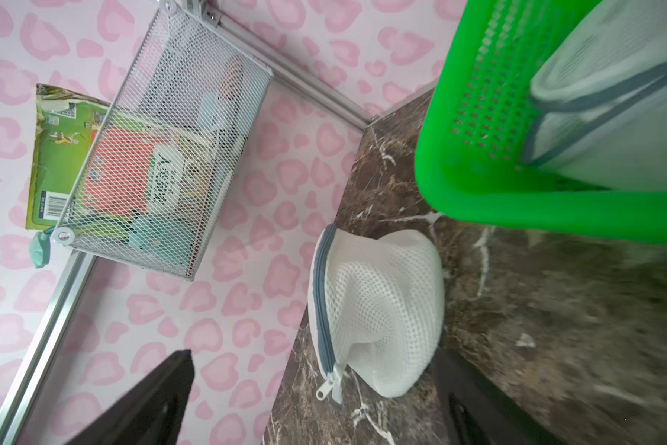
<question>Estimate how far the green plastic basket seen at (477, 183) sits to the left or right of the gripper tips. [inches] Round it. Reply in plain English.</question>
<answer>5 in to the right, roughly.</answer>
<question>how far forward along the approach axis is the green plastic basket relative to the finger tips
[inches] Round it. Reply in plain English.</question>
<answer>Looks like 5 in.</answer>
